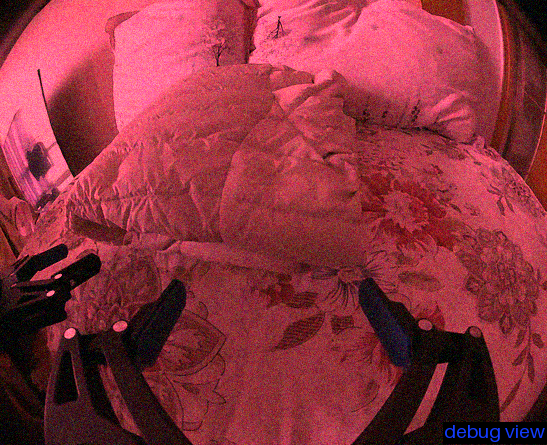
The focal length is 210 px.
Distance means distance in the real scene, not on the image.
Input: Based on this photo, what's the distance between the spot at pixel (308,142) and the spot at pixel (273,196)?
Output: Straight line: 56 mm.
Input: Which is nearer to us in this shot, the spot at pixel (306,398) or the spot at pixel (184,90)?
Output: I'd say the spot at pixel (306,398).
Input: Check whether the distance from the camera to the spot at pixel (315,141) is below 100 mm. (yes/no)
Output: No
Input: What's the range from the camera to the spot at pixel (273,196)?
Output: That's 106 mm.
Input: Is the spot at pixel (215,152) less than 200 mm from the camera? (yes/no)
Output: Yes
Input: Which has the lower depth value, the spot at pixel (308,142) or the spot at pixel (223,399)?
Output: Pretty sure it's the spot at pixel (223,399).
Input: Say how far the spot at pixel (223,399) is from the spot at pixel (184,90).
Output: 274 mm or so.
